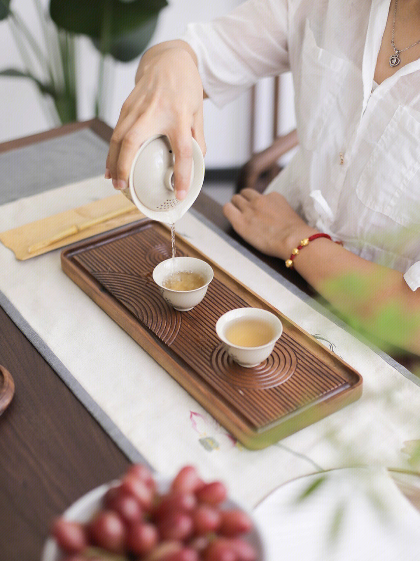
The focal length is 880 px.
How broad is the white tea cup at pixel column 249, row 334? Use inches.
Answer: 2.4
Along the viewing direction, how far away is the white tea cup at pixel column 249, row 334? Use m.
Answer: 0.859
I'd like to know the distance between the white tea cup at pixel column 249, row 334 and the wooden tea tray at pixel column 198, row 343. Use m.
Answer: 0.055
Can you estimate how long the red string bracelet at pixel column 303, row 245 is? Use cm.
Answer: 5.9
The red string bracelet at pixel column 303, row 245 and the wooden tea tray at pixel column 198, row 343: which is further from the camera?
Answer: red string bracelet
